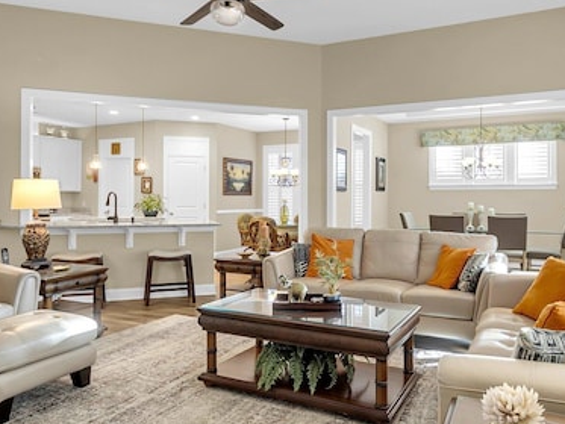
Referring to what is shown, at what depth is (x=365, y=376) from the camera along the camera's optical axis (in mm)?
3026

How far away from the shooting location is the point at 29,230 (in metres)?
4.20

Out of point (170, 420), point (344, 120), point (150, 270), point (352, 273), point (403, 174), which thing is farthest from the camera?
point (403, 174)

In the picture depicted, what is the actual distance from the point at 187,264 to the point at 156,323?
1.12m

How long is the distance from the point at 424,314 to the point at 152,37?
4004 mm

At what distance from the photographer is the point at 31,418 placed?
8.94 ft

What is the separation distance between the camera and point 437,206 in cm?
865

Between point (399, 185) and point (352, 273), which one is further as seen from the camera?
point (399, 185)

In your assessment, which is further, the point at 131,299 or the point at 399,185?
the point at 399,185

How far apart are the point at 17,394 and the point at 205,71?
3752 mm

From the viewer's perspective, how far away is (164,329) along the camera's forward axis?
4414mm

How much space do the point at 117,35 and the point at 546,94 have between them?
4486 mm

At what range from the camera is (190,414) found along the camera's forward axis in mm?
2753

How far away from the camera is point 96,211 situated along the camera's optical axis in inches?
378

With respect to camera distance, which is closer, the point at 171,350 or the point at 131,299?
the point at 171,350

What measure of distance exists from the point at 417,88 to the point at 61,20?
3836 mm

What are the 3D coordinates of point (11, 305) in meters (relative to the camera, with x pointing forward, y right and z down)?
(3.51, -1.91, 0.65)

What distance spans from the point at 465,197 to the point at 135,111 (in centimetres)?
591

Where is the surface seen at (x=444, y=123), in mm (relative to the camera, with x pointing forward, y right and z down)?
(8437, 2939, -1609)

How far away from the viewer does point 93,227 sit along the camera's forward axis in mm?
5396

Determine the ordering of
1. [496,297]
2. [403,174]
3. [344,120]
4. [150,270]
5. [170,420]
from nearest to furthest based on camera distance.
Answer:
[170,420] → [496,297] → [150,270] → [344,120] → [403,174]

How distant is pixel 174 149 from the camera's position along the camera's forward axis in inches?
361

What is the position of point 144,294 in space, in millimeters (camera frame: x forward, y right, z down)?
(5564, -1559, 930)
